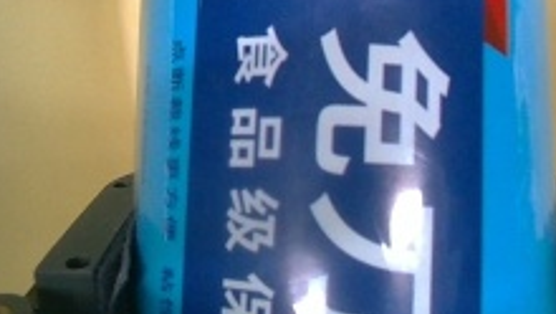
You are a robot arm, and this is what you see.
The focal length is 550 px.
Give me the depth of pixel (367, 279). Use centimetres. 6.2 centimeters.
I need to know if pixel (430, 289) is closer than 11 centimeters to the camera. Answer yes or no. Yes.
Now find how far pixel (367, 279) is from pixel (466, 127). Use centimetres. 2.1 centimeters.
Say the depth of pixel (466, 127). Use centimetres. 6.4 centimeters.
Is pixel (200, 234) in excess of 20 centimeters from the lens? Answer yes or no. No.
